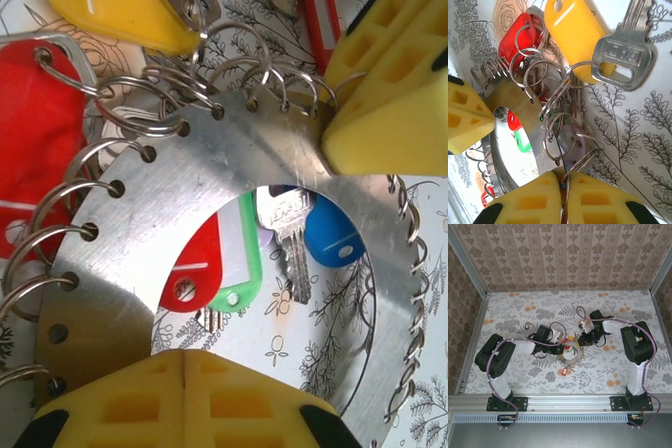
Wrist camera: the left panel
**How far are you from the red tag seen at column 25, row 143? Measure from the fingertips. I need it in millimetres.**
Approximately 65 millimeters

